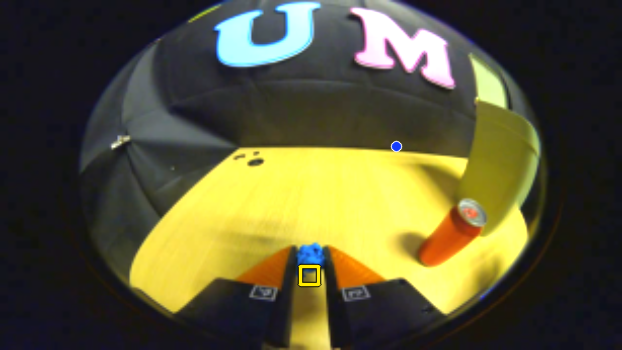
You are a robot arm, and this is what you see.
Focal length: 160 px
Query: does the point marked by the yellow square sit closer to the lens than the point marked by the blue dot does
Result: yes
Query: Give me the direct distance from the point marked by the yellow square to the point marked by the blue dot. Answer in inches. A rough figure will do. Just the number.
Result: 20
